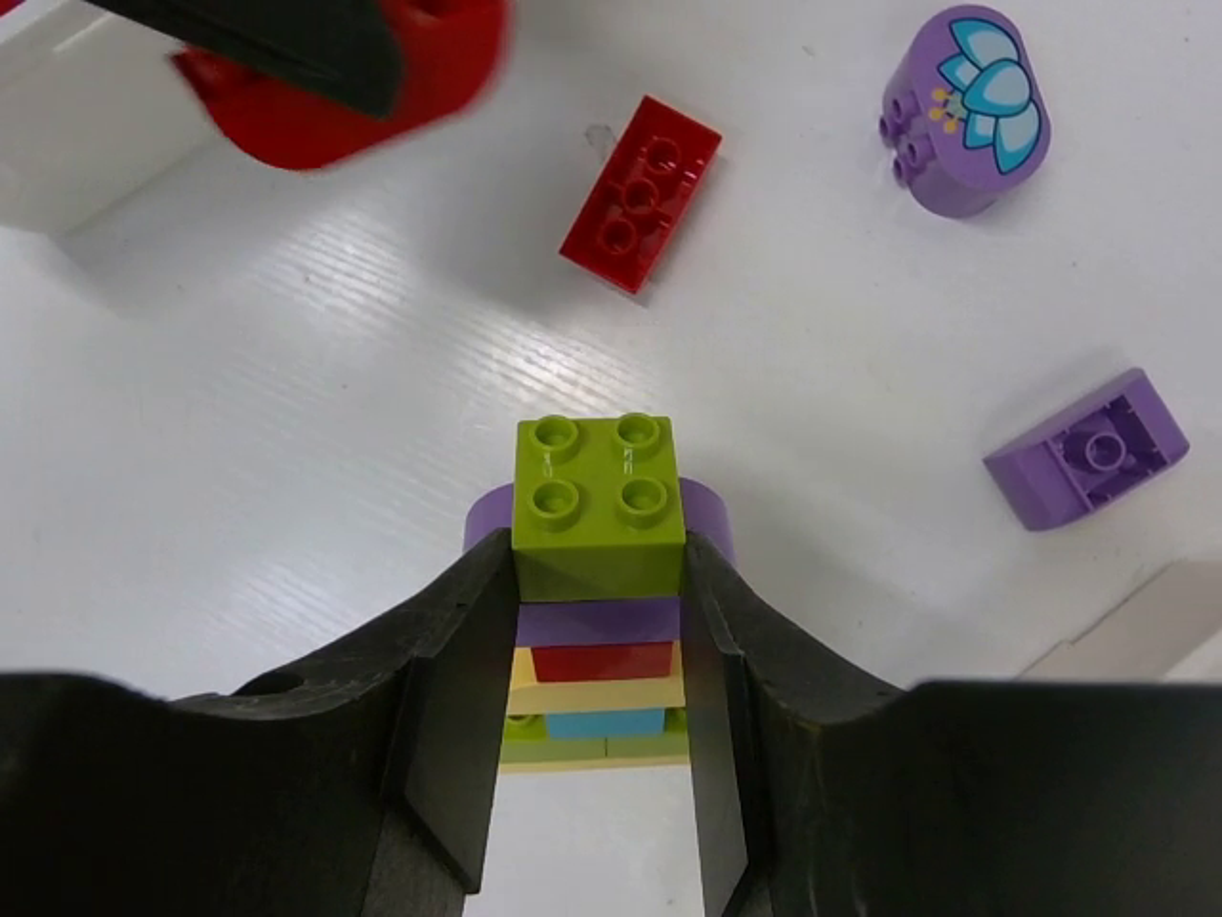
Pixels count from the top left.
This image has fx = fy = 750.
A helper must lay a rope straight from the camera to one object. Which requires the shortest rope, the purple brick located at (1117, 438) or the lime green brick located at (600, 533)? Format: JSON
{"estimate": "the lime green brick"}

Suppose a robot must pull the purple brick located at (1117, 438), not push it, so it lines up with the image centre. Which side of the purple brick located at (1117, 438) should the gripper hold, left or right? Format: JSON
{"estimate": "left"}

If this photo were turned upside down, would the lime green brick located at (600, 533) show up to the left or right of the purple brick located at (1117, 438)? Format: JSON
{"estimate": "right"}

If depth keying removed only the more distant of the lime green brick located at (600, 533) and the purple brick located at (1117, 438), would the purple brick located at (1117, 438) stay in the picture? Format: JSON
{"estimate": "no"}

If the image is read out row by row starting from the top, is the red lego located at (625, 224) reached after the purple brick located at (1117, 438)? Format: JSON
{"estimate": "no"}

